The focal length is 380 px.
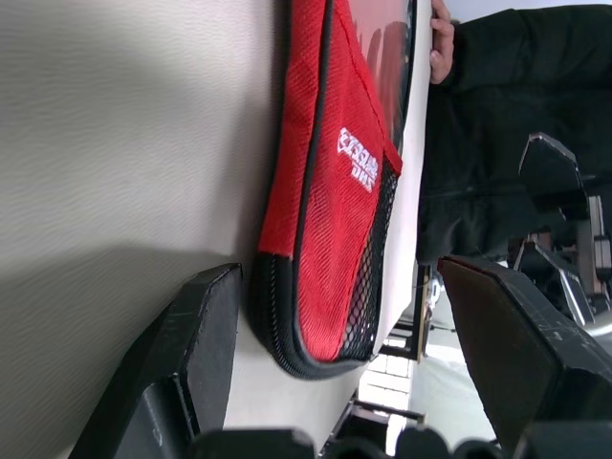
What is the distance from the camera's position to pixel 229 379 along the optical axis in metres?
0.090

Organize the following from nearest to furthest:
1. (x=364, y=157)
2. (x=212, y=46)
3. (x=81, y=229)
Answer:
(x=81, y=229) < (x=212, y=46) < (x=364, y=157)

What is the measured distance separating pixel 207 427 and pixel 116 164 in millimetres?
53

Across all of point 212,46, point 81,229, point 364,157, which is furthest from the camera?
point 364,157

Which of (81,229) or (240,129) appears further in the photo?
(240,129)

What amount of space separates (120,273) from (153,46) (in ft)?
0.152

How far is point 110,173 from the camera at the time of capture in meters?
0.071

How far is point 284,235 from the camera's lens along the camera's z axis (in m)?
0.107

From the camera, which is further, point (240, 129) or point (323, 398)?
point (323, 398)

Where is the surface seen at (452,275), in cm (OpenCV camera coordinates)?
(4.0, 1.2, 10.3)

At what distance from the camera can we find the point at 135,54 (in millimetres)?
72

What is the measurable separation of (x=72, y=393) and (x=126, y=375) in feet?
0.042

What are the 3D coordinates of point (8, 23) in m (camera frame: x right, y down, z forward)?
(-0.042, -0.029, 0.052)

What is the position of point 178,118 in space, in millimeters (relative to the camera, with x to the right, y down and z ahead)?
(-29, -26, 84)

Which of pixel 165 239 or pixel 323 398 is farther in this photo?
pixel 323 398

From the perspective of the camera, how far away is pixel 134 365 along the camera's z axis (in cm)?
6.5

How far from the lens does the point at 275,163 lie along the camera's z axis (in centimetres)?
12.1

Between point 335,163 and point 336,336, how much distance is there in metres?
0.067

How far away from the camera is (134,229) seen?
7.7 cm

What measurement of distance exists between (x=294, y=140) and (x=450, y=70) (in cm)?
74.6

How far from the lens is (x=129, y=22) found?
7.0 centimetres

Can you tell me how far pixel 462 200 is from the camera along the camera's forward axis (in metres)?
0.733

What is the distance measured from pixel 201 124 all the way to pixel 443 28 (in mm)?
720
